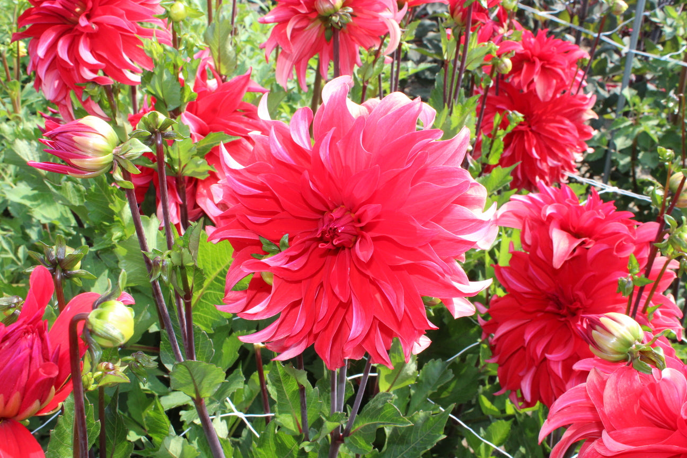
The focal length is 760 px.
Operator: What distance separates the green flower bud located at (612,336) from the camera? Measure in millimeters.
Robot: 524
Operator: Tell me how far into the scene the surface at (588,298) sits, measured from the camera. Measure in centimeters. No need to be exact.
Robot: 74
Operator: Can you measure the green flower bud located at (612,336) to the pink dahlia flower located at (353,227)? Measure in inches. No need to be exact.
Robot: 8
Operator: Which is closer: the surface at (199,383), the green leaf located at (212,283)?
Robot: surface at (199,383)
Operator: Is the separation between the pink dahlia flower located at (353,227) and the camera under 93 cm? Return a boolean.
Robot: True
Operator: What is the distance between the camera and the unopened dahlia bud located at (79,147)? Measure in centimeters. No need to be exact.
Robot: 48
